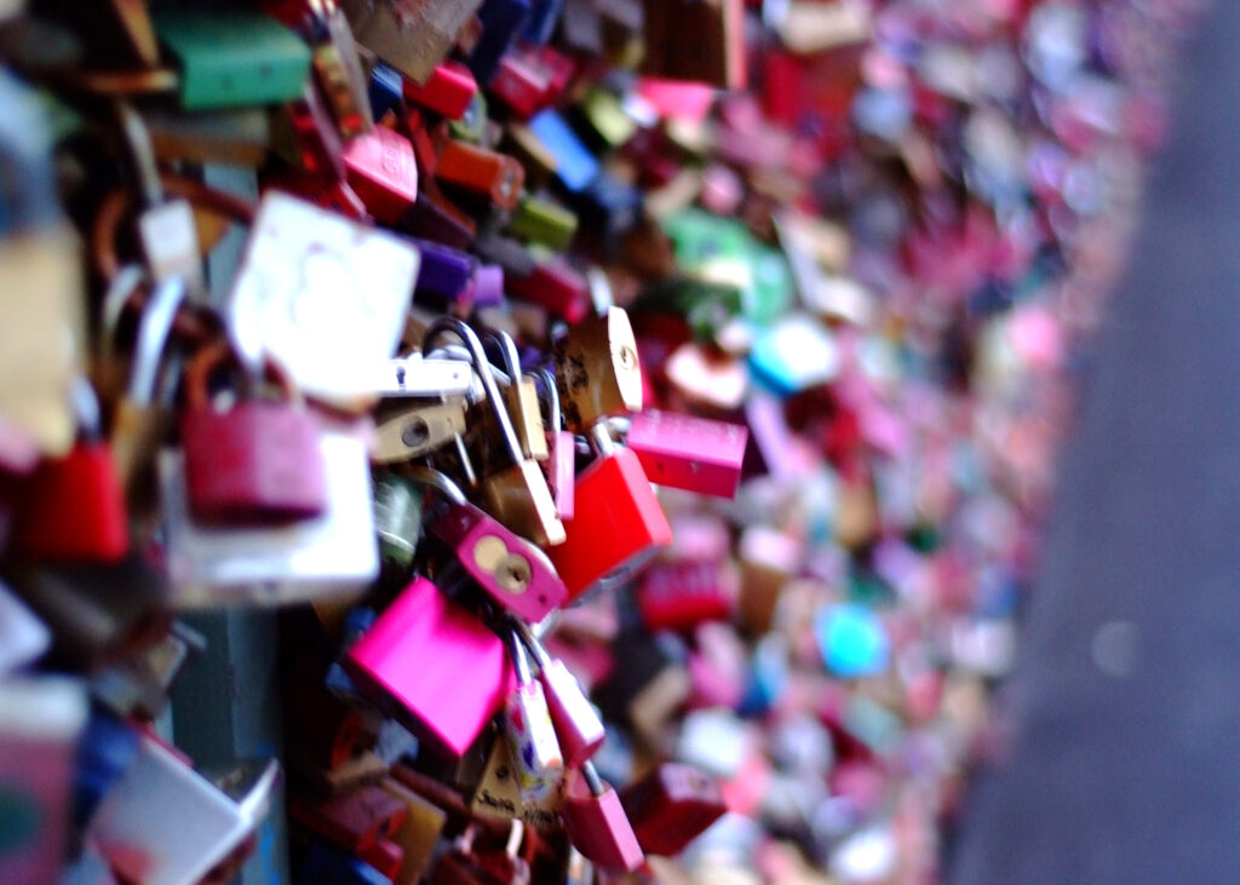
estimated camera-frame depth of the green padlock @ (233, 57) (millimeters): 477
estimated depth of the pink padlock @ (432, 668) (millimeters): 541
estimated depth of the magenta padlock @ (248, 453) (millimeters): 421
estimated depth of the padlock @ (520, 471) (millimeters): 561
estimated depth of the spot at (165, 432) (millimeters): 438
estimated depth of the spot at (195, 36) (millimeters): 477
